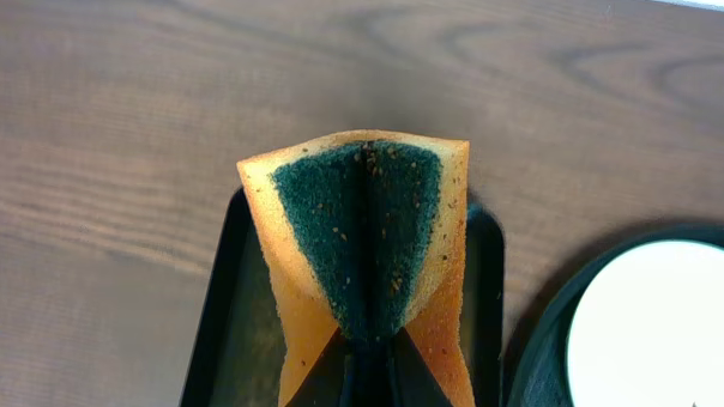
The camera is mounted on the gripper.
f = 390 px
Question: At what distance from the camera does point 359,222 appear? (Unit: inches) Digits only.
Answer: 3.3

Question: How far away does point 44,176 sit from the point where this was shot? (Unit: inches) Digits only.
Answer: 12.0

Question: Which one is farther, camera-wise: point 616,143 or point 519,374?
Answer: point 616,143

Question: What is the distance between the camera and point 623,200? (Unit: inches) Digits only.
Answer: 12.3

